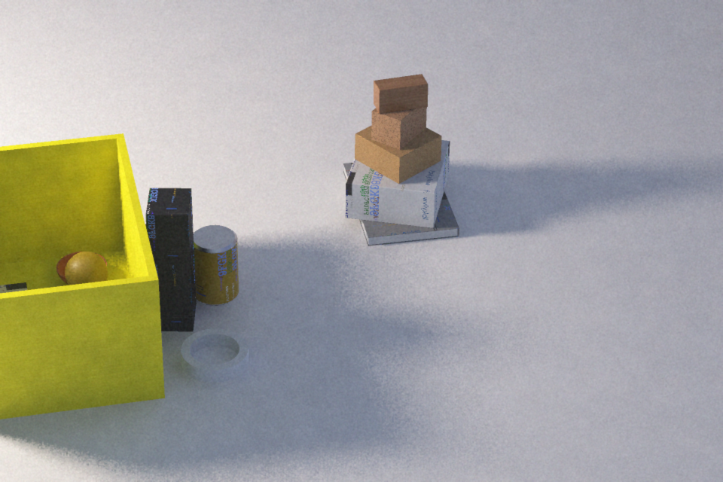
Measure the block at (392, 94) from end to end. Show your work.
Actual span ≈ 8.9 cm
Opposite edges: (373, 97), (427, 89)
Span in the image = √((427 - 373)² + (97 - 89)²) = 55 px
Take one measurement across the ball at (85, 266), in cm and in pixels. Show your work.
Actual span ≈ 6.3 cm
Opposite edges: (65, 269), (105, 265)
Span in the image = √((105 - 65)² + (269 - 265)²) = 40 px
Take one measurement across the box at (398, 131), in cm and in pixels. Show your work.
Actual span ≈ 6.3 cm
Opposite edges: (398, 111), (399, 149)
Span in the image = √((399 - 398)² + (149 - 111)²) = 38 px
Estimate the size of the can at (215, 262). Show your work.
Actual span ≈ 12.6 cm
Opposite edges: (215, 225), (217, 305)
Span in the image = √((217 - 215)² + (305 - 225)²) = 80 px
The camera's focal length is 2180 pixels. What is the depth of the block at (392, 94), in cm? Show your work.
Depth = focal length · actual span / span in the image = 2180 · 8.9 / 55 = 352.8 cm
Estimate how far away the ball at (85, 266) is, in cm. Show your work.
Depth = focal length · actual span / span in the image = 2180 · 6.3 / 40 = 343.4 cm
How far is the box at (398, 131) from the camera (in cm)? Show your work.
Depth = focal length · actual span / span in the image = 2180 · 6.3 / 38 = 361.4 cm
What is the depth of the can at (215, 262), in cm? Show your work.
Depth = focal length · actual span / span in the image = 2180 · 12.6 / 80 = 343.4 cm
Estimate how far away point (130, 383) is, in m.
3.241
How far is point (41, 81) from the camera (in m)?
4.011
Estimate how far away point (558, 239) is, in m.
3.618
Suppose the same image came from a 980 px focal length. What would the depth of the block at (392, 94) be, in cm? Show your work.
Depth = focal length · actual span / span in the image = 980 · 8.9 / 55 = 158.6 cm
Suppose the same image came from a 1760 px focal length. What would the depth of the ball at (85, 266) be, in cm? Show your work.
Depth = focal length · actual span / span in the image = 1760 · 6.3 / 40 = 277.2 cm
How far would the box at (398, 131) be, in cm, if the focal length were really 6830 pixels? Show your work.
Depth = focal length · actual span / span in the image = 6830 · 6.3 / 38 = 1132.3 cm
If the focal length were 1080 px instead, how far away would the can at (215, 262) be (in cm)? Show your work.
Depth = focal length · actual span / span in the image = 1080 · 12.6 / 80 = 170.1 cm
